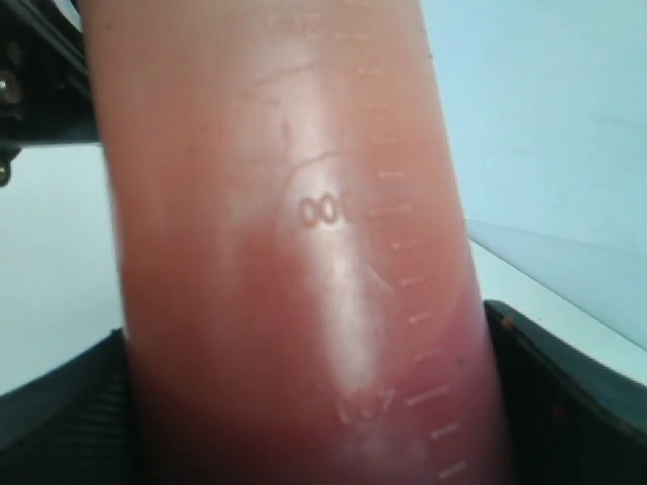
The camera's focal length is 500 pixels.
What's the camera depth reading for the bottle at column 292, row 274 (centimetres)? Answer in a sentence.
Answer: In camera coordinates, the bottle at column 292, row 274 has a depth of 7.6 cm.
Between the spot at pixel column 62, row 283 and the spot at pixel column 253, row 200, which is further from where the shot was taken? Answer in a sentence.
Answer: When the spot at pixel column 253, row 200 and the spot at pixel column 62, row 283 are compared by camera distance, the farther is the spot at pixel column 62, row 283.
Tell me by how much the spot at pixel column 604, row 340 is farther from the camera than the spot at pixel column 244, row 58. In centimetres, please. Answer in a sentence.
Answer: Relative to the spot at pixel column 244, row 58, the spot at pixel column 604, row 340 is further back by 29.3 cm.
distance camera the spot at pixel column 342, row 349
In centimetres, please. Answer in a sentence.
Answer: The estimated depth of the spot at pixel column 342, row 349 from the camera is 7.4 cm.
What distance is the spot at pixel column 358, row 184 from the camera at (centimetres)? Answer in a sentence.
Answer: The photo places the spot at pixel column 358, row 184 at a depth of 8.2 cm.
